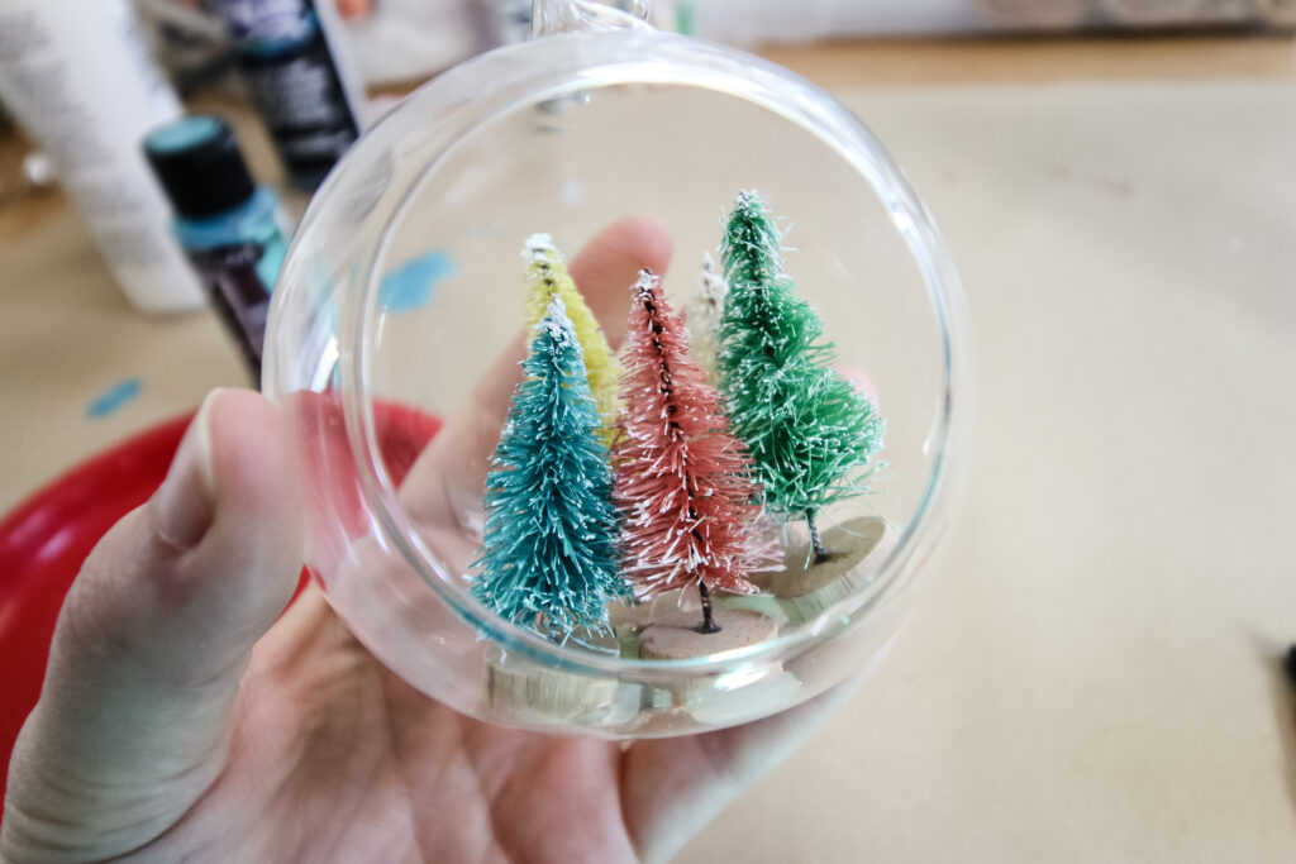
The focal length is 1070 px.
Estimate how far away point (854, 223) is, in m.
0.284
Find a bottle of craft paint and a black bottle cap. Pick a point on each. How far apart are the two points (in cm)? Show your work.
Bottle of craft paint: at (222, 223), depth ≈ 34.6 cm
Black bottle cap: at (200, 166), depth ≈ 33.3 cm
Difference in the image plane ≈ 1.5 cm
Depth difference = 34.6 - 33.3 = 1.3 cm
Distance = sqrt(difference in the image plane^2 + depth difference^2) = sqrt(1.5^2 + 1.3^2) = 2.0 cm
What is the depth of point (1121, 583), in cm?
32.4
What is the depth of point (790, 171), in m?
0.286
